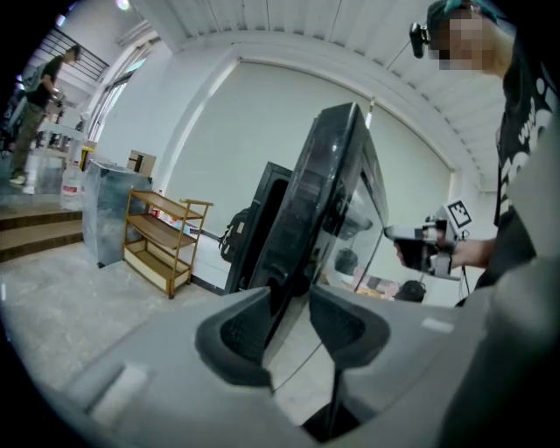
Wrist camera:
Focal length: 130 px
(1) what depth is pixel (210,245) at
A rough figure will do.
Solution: ~44 in
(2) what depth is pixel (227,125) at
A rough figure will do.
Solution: ~43 in
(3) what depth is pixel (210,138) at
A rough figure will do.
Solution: ~44 in
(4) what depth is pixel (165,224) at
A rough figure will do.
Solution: ~38 in
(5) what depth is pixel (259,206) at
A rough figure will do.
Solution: ~12 in
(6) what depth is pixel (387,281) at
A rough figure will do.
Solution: ~47 in
